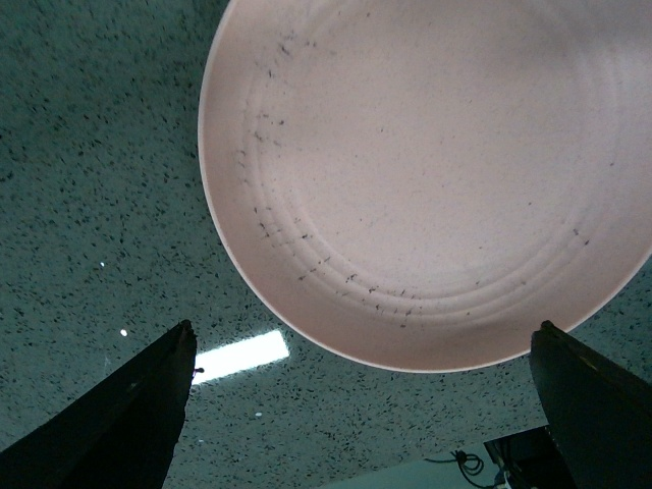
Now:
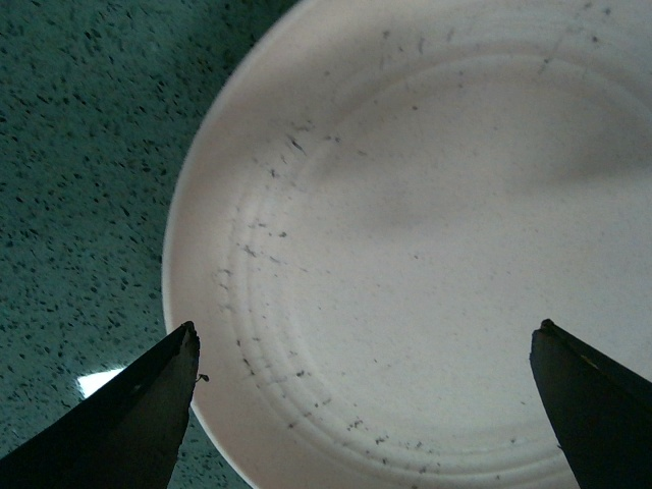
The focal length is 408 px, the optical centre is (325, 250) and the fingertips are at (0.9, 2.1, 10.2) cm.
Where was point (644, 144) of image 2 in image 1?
[544, 26]
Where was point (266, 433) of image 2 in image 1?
[283, 282]
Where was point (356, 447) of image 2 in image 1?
[353, 296]
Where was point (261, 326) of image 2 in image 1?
[271, 197]
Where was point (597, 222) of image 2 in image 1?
[516, 91]
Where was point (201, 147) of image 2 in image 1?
[214, 60]
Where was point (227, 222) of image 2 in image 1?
[240, 112]
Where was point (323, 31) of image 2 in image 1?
out of view
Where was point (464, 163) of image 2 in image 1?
[409, 53]
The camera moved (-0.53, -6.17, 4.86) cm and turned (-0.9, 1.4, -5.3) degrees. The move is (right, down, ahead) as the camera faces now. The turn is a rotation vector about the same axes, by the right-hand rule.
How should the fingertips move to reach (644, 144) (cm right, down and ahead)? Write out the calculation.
Same point in image 1: (544, 26)
Lens distortion: small
With the camera's turn undone = (544, 26) rotated by (0.9, -1.4, 5.3) degrees = (553, 41)
Parallax in y = 41 - 144 = -103 px
Pixels from centre = 41 - 250 = -209 px
Depth = (focal length * move down - pixels from centre * move ahead) / parallax = (408 * (-6.17) - (-209) * 4.86) / (-103) = (-2517.36 - (-1015.74)) / (-103) = -1501.62 / (-103) = 14.6 cm
Right of the camera ~ 11.6 cm
Down from the camera ~ -3.9 cm
Offset = (right, down, depth) - fingertips = (11.6, -3.9, 14.6) - (0.9, 2.1, 10.2) = (10.7, -6.0, 4.4) cm
Would the fingertips close on that exact spot? no
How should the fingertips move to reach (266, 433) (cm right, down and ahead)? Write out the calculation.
Same point in image 1: (283, 282)
Lens distortion: small
With the camera's turn undone = (283, 282) rotated by (0.9, -1.4, 5.3) degrees = (270, 271)
Parallax in y = 271 - 433 = -162 px
Pixels from centre = 271 - 250 = 21 px
Depth = (focal length * move down - pixels from centre * move ahead) / parallax = (408 * (-6.17) - 21 * 4.86) / (-162) = (-2517.36 - 102.06) / (-162) = -2619.42 / (-162) = 16.2 cm
Right of the camera = (x - centre x) * depth / focal length = (266 - 325) * 16.2 / 408 = -2.3 cm
Down from the camera = (y - centre y) * depth / focal length = (433 - 250) * 16.2 / 408 = 7.3 cm
Offset = (right, down, depth) - fingertips = (-2.3, 7.3, 16.2) - (0.9, 2.1, 10.2) = (-3.2, 5.2, 6.0) cm
Would the fingertips close on that exact spot? no
